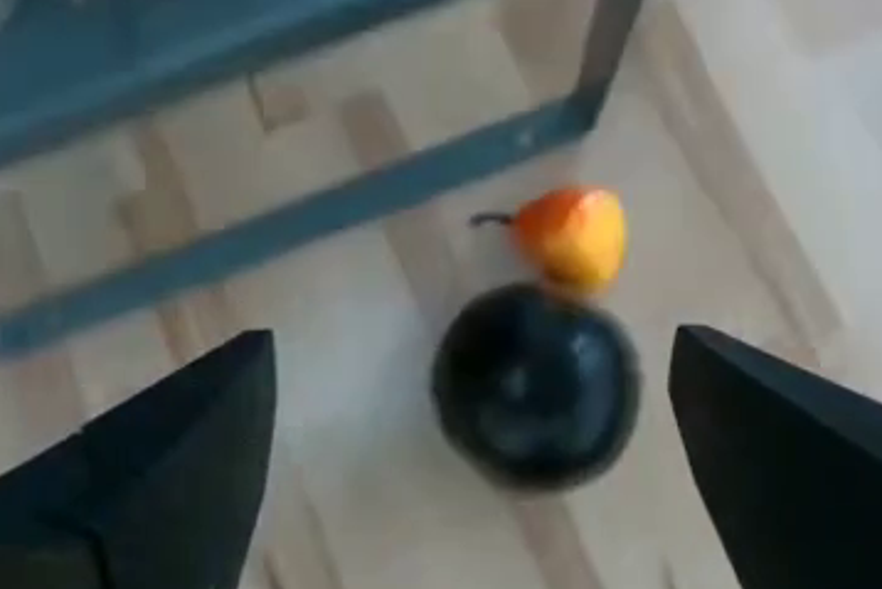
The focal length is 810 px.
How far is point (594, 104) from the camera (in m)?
0.252
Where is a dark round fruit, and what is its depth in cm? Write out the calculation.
Pixel: (533, 383)
Opposite edges: (438, 348), (631, 430)
Apparent span = √((631 − 438)² + (430 − 348)²) = 210 px
Actual span ≈ 5.5 cm
Depth = focal length × actual span ÷ apparent span = 810 × 5.5 ÷ 210 = 21.2 cm
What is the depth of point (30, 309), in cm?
26.9
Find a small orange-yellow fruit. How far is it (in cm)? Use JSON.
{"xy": [570, 237], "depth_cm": 23.2}
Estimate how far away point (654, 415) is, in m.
0.246
